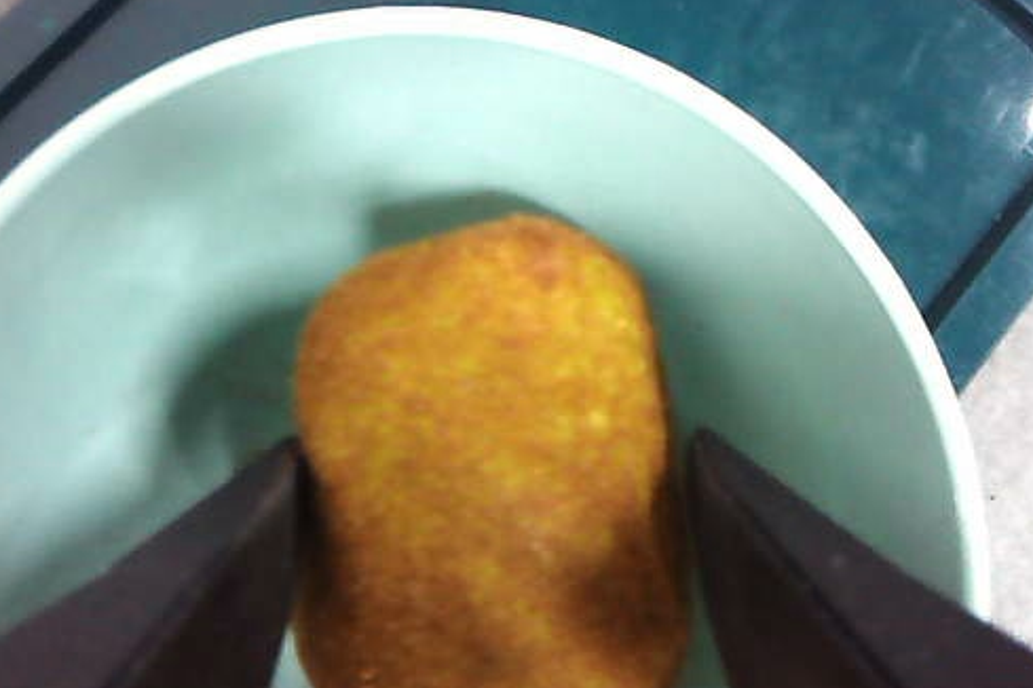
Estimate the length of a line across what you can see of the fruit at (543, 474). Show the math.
True size ~ 4.3 cm
Edge pixels: (311, 474), (670, 474)
Apparent size = 670 - 311 = 359 px
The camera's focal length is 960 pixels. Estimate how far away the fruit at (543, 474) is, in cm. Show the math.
Distance from the camera = focal length * true size / apparent size = 960 * 4.3 / 359 = 11.5 cm
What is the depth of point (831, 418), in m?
0.120
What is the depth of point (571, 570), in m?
0.107
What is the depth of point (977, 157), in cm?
17.4
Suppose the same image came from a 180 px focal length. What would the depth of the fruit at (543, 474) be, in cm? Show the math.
Distance from the camera = focal length * true size / apparent size = 180 * 4.3 / 359 = 2.2 cm
